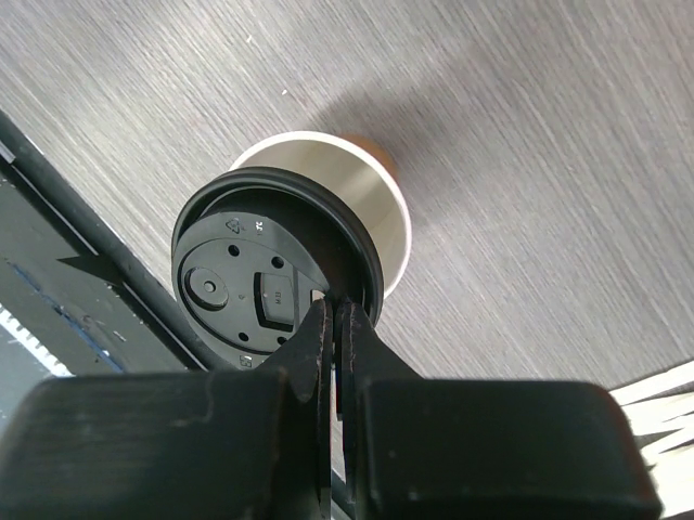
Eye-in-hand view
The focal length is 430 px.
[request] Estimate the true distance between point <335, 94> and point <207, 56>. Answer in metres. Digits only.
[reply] 0.08
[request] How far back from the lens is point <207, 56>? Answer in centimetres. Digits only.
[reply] 25
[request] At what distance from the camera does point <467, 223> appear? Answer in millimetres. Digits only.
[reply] 266
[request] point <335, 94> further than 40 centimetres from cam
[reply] nope
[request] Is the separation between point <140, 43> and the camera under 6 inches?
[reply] nope
